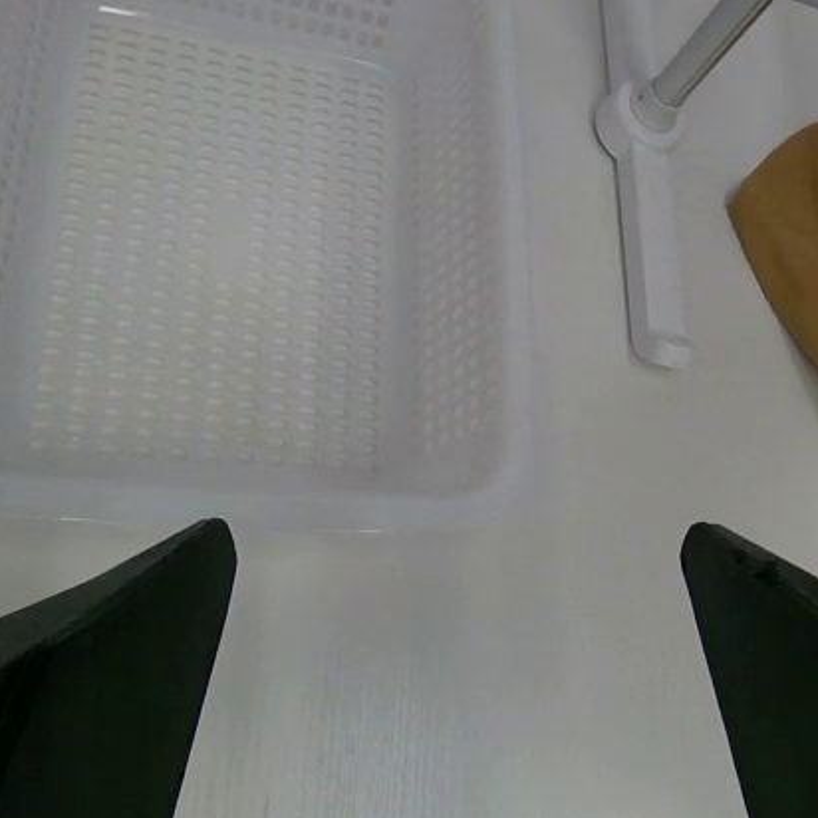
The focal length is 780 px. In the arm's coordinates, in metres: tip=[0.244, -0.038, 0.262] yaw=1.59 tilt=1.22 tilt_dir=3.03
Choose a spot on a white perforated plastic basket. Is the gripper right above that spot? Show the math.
White perforated plastic basket: pixel (181, 259)
Going straight down, the gripper lands at: (293, 632)
Error right in the image ≈ -0.075 m
Error up in the image ≈ 0.189 m
Image right, in the arm's axes = (cos(yaw), sin(yaw)) = (cos(1.59), sin(1.59)) = (-0.019, 1.000)
Image up, in the arm's axes = (-sin(yaw), cos(yaw)) = (-1.000, -0.019)
Move = error right × image right + error up × image up = -0.075 × (-0.019, 1.000) + 0.189 × (-1.000, -0.019) = (-0.188, -0.079) m
New position = tip + move = (0.244, -0.038) + (-0.188, -0.079) = (0.056, -0.117) m
Length of the move = √((-0.188)² + (-0.079)²) = 0.204 m
Lined up (within 0.02 m)? 0.204 ≥ 0.02, so no
